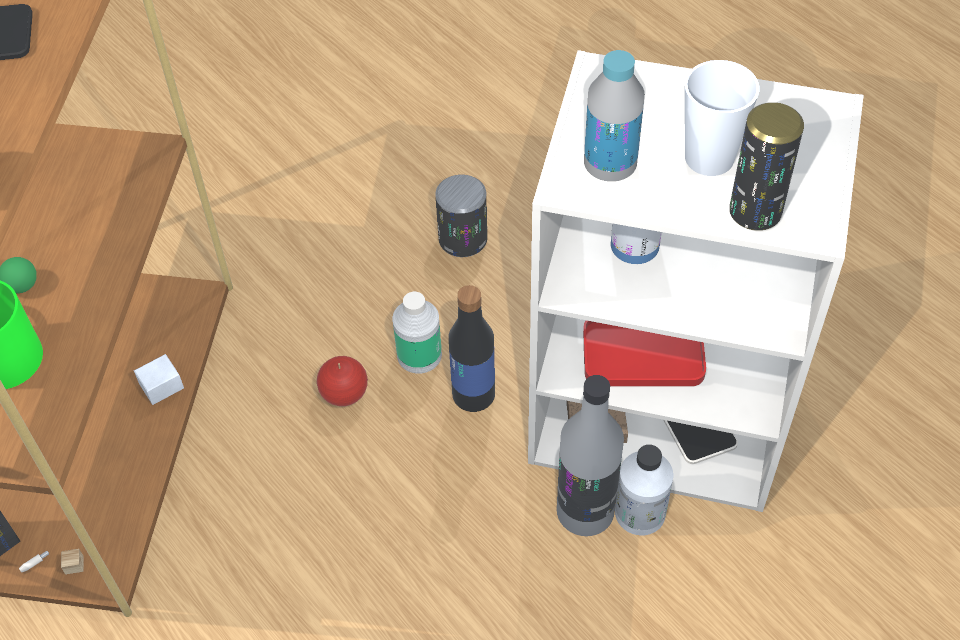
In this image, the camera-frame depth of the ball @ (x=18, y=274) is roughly 1.55 meters.
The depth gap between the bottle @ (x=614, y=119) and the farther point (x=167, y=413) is 0.53 meters.
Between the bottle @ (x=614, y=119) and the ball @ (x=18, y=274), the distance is 0.72 meters.
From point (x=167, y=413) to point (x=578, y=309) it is 0.65 meters.
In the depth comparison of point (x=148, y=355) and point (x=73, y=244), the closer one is point (x=73, y=244).
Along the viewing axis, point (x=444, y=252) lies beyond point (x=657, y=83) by 0.55 meters.
